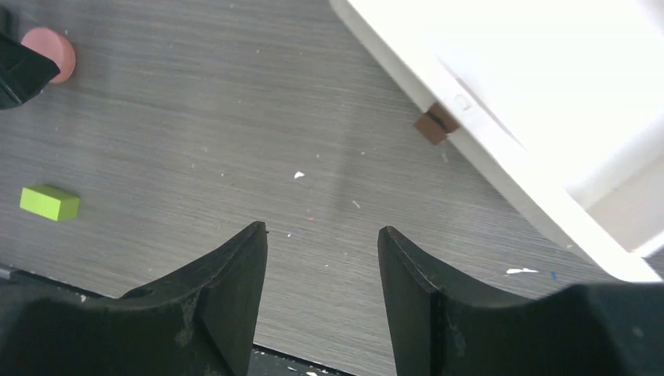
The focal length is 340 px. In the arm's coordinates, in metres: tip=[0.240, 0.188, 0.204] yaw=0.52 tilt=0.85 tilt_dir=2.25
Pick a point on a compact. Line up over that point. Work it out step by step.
Compact: at (50, 47)
Spot straight below the gripper: (357, 204)
Gap right in the image ≈ -0.326 m
Gap up in the image ≈ 0.166 m
Image right, in the arm's axes = (cos(yaw), sin(yaw)) = (cos(0.52), sin(0.52)) = (0.868, 0.497)
Image up, in the arm's axes = (-sin(yaw), cos(yaw)) = (-0.497, 0.868)
Move = gap right × image right + gap up × image up = -0.326 × (0.868, 0.497) + 0.166 × (-0.497, 0.868) = (-0.365, -0.018) m
Goal = tip + move = (0.240, 0.188) + (-0.365, -0.018) = (-0.125, 0.170) m
Length of the move = √((-0.365)² + (-0.018)²) = 0.365 m
Lined up before the move (within 0.02 m)? 0.365 ≥ 0.02, so no
